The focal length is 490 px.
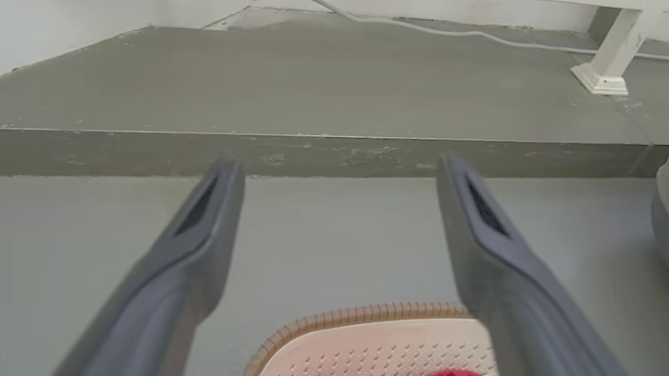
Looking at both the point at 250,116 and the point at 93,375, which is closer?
the point at 93,375

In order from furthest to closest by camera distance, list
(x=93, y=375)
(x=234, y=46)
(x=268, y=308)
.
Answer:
1. (x=234, y=46)
2. (x=268, y=308)
3. (x=93, y=375)

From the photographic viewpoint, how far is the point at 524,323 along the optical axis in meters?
0.072

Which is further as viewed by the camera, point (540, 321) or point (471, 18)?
point (471, 18)

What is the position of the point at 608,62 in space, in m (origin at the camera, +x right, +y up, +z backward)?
(0.437, 0.201, -0.759)

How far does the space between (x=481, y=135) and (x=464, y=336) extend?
0.320 meters

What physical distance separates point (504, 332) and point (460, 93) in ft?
2.233

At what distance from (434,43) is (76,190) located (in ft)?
1.936

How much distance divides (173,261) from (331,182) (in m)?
0.569

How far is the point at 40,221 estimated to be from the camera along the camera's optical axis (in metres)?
0.536

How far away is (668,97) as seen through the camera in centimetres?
80.6

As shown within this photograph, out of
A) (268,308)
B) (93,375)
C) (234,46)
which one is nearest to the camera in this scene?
(93,375)

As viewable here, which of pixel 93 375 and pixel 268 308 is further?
pixel 268 308

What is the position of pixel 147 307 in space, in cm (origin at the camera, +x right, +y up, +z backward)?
(-2.7, -1.7, -7.2)

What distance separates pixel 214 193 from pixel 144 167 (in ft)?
1.774

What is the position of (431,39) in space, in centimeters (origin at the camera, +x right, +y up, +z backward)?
(16.7, 25.7, -81.9)

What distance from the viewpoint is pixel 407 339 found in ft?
1.348

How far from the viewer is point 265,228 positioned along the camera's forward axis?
580 mm

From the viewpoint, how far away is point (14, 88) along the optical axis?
56.9 cm

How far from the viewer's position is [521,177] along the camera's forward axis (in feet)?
2.321

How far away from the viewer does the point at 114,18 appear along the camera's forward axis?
66.6 cm

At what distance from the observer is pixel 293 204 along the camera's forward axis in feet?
2.007

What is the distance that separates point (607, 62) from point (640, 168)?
0.567ft
